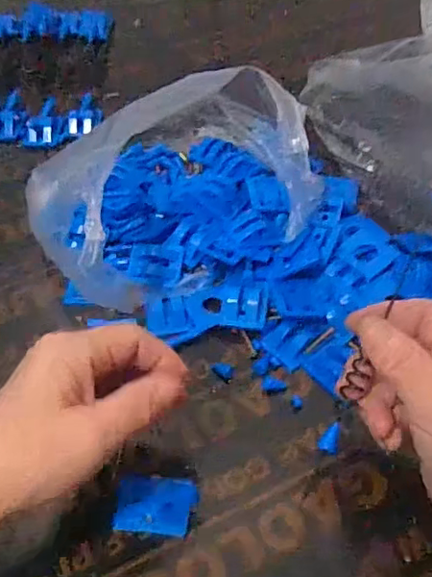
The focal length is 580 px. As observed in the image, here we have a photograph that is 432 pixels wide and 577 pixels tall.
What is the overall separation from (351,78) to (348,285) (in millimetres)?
225

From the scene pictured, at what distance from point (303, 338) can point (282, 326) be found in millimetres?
17

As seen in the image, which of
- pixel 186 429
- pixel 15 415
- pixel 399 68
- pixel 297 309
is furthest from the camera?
pixel 399 68

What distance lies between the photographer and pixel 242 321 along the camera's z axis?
16.68 inches

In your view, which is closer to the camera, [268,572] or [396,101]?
[268,572]

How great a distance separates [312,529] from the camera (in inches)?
13.24

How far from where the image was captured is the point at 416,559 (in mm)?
326

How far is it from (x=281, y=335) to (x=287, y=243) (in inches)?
3.13

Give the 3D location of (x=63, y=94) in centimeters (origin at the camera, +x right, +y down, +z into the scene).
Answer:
(-16.2, -20.5, 62.1)

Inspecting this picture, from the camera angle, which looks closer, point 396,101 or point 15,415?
point 15,415

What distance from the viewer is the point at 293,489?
1.154ft

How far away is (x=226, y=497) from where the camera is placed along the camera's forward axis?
0.350 metres

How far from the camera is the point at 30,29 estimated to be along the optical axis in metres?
0.706

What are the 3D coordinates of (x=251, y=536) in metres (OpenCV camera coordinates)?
(0.021, 0.146, 0.335)

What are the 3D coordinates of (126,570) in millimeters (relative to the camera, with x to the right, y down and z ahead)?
(-52, 164, 324)

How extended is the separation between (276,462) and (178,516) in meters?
0.071

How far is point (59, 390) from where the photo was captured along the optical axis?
0.258 metres

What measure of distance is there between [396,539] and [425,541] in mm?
16

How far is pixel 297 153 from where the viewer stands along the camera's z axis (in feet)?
1.443

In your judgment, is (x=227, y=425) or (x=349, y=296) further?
(x=349, y=296)

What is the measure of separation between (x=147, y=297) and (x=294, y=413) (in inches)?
5.50

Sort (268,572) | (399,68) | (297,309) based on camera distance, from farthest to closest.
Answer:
(399,68) → (297,309) → (268,572)

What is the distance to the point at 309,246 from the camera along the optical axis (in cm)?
45.4
